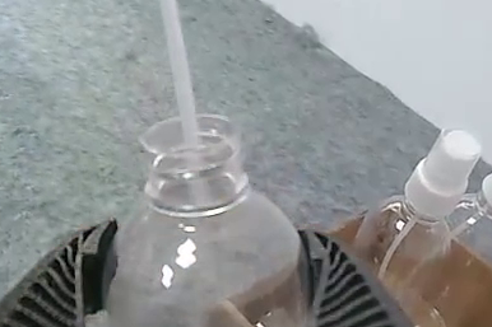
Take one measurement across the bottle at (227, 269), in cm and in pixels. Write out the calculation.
Real span ≈ 3.8 cm
Edges: (115, 273), (301, 268)
Apparent span = √((301 - 115)² + (273 - 268)²) = 186 px
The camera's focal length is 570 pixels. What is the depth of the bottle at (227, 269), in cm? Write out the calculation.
Depth = focal length × real span / apparent span = 570 × 3.8 / 186 = 11.6 cm
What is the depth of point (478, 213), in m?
0.283
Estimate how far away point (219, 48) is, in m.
0.558
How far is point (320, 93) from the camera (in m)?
0.535
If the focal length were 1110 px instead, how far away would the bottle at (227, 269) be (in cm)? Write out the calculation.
Depth = focal length × real span / apparent span = 1110 × 3.8 / 186 = 22.7 cm
